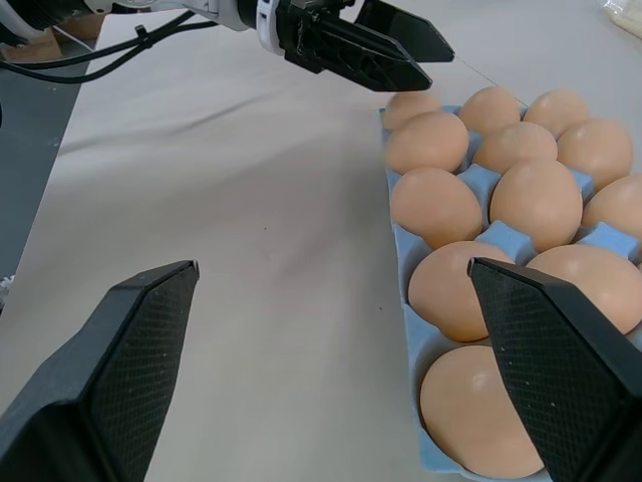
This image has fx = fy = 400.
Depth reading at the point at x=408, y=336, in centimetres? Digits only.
15.6

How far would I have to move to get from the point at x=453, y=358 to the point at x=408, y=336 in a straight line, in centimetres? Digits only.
1.8

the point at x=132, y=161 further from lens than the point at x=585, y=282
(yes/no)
Yes.

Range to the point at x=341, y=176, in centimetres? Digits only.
28.8

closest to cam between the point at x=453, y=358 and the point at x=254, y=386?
point at x=453, y=358

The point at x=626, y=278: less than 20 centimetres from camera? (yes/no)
Yes.

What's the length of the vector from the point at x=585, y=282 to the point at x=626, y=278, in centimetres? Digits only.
1.4

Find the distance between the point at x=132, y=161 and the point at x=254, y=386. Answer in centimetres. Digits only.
22.8

